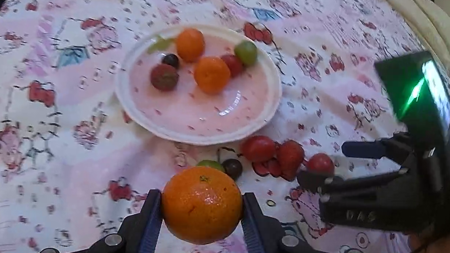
To fit around the large round orange mandarin, the fingers should spread four centimetres.
Relative to the camera, the round pink plate sits at a depth of twenty-three centimetres.
